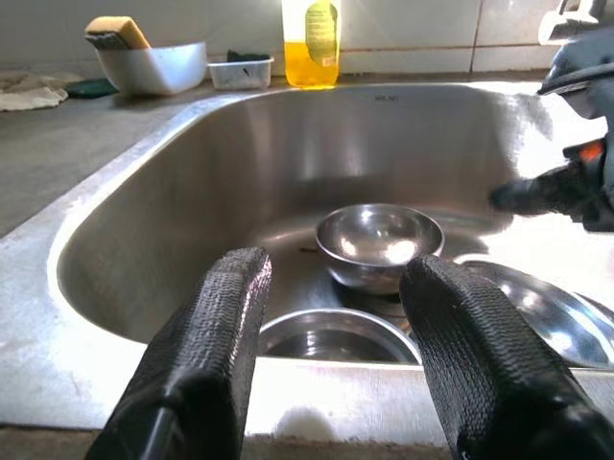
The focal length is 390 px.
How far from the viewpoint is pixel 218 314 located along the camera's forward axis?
68 millimetres

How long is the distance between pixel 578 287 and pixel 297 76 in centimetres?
39.5

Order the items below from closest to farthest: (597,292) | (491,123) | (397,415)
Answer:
1. (397,415)
2. (597,292)
3. (491,123)

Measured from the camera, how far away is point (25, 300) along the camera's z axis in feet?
0.46

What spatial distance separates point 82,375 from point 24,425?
1.6cm

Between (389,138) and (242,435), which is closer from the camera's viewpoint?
(242,435)

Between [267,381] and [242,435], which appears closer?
[242,435]

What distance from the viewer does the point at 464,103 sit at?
1.566 feet

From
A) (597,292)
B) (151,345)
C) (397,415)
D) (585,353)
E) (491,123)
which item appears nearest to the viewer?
(151,345)

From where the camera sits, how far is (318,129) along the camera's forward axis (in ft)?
1.62

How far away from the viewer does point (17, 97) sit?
470 millimetres

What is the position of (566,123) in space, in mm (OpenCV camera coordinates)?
(275, -115, 415)

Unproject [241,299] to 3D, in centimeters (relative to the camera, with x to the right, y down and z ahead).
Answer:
(-1.3, 1.3, 7.5)

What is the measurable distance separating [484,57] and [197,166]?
404 millimetres

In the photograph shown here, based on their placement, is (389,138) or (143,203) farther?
(389,138)

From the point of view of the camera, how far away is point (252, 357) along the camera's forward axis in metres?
0.09

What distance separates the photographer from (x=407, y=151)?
51.1 centimetres

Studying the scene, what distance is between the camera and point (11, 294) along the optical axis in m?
0.14

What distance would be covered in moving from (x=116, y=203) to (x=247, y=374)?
0.18 meters

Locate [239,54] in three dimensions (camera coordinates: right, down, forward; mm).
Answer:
(-95, -238, 524)

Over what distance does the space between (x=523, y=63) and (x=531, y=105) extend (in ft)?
0.35

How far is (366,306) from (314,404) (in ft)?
1.05

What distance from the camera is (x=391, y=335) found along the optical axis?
0.32 metres
